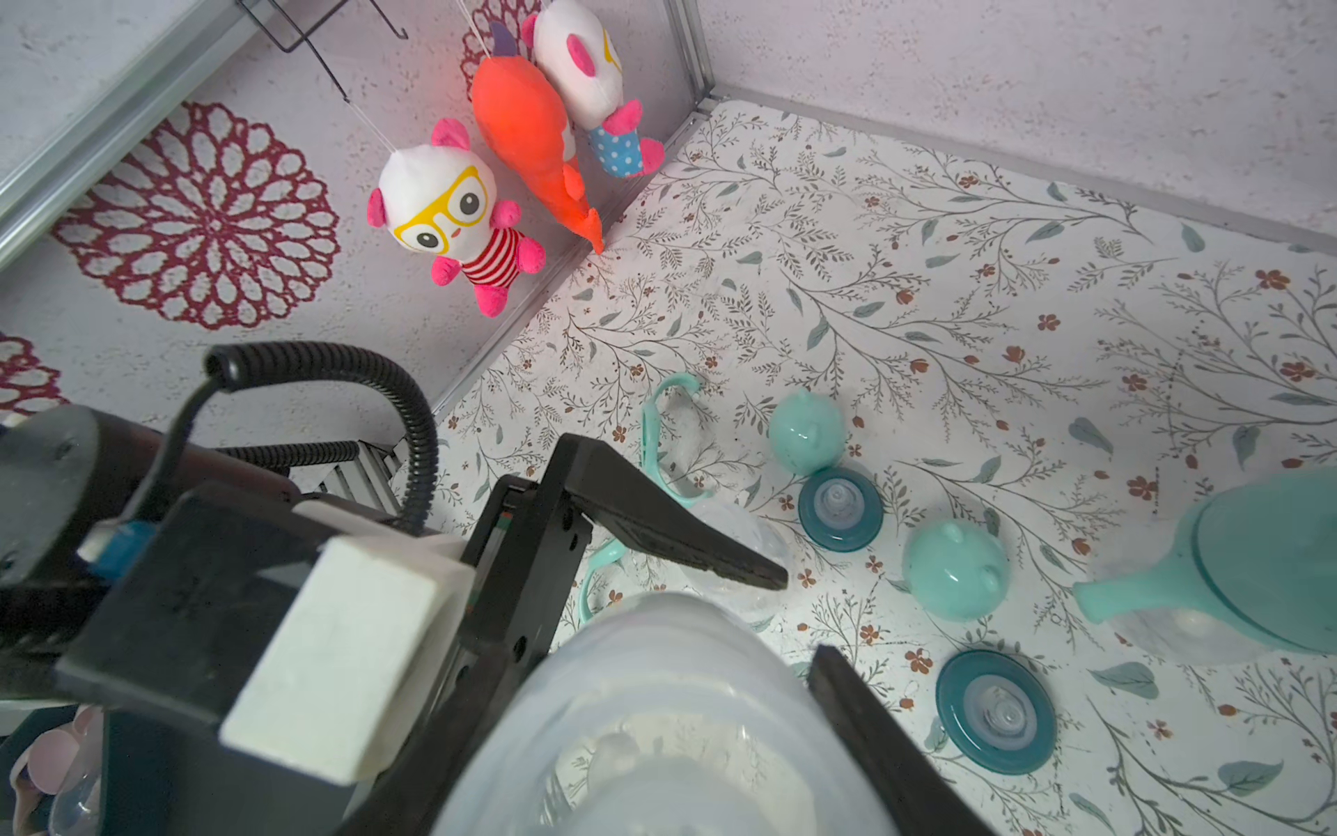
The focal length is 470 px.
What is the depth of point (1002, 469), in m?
0.380
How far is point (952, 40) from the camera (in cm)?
47.6
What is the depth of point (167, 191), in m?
0.428
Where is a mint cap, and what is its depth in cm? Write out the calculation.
Pixel: (806, 433)
Edge pixels: (771, 448), (842, 413)
Size in the image = sqrt((842 - 771)^2 + (448 - 413)^2) = 79 px
Actual size: about 6.6 cm
Depth = focal length * actual size / size in the image = 470 * 6.6 / 79 = 39.3 cm
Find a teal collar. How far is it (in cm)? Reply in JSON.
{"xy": [840, 507], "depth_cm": 37.5}
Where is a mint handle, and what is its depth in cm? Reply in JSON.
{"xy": [651, 435], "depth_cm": 44.1}
